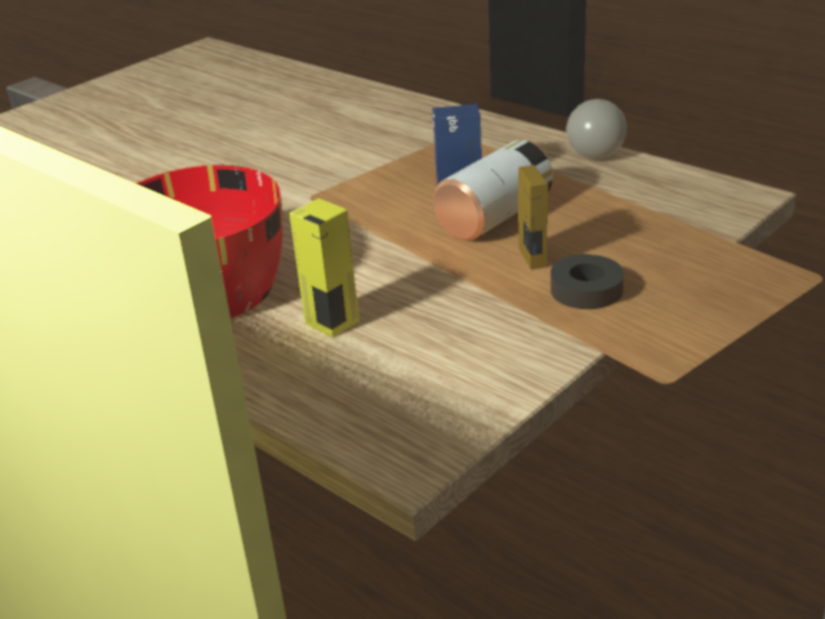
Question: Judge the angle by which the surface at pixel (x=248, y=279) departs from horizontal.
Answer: about 77 deg

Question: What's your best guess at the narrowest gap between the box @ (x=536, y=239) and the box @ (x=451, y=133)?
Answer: about 13 centimeters

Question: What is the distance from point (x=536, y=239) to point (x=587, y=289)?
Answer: about 8 centimeters

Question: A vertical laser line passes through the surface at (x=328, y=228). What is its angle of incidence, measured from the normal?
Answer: about 89 deg

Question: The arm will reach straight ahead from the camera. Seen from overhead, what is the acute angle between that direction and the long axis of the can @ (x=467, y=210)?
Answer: about 45 deg

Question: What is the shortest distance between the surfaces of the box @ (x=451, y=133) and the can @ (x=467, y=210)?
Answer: about 1 centimeter

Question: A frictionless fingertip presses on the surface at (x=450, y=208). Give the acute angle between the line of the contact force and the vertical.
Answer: about 90 deg

